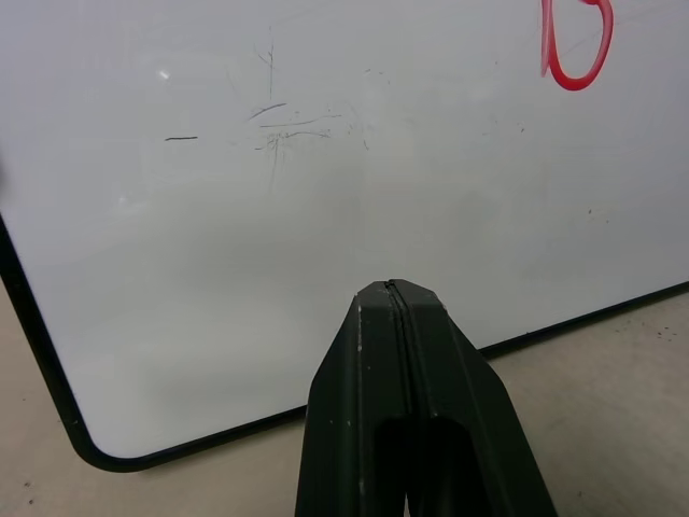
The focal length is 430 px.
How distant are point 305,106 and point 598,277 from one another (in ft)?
0.418

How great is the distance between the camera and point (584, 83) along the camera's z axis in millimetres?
132

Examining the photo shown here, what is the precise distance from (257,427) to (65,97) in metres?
0.104

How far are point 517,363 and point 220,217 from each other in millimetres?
118

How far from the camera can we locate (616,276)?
0.538 ft

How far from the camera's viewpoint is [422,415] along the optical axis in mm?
60

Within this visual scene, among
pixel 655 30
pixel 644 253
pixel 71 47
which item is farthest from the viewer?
pixel 644 253

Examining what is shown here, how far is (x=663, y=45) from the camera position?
13.6cm

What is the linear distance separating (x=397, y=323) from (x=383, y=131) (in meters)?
0.063

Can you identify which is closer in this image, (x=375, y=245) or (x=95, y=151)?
(x=95, y=151)

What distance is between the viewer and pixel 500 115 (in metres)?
0.126

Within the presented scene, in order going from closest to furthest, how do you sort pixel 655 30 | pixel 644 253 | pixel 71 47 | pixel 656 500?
pixel 71 47 → pixel 656 500 → pixel 655 30 → pixel 644 253

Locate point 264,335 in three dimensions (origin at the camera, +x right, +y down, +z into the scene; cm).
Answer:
(-2.4, 2.2, 12.5)

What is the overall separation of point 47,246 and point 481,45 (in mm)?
125

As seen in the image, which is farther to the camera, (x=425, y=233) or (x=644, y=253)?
(x=644, y=253)

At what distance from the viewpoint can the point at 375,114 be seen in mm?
115

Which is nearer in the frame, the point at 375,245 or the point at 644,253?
the point at 375,245

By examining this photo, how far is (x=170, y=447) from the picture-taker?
0.127 meters

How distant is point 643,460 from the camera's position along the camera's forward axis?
0.402 feet

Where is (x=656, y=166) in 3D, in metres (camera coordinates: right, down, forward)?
(0.112, -0.034, 0.151)

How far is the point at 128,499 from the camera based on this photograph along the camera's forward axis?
123 mm

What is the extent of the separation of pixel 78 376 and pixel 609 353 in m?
0.177

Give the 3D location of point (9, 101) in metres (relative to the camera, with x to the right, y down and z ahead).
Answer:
(-0.073, -0.034, 0.091)
